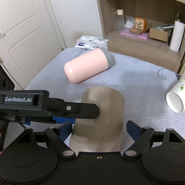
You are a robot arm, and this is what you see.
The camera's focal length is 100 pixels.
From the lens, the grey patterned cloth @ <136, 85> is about 236 mm away.
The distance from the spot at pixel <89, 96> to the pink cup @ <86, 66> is 131 mm.
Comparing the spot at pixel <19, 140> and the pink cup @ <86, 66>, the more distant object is the pink cup @ <86, 66>.
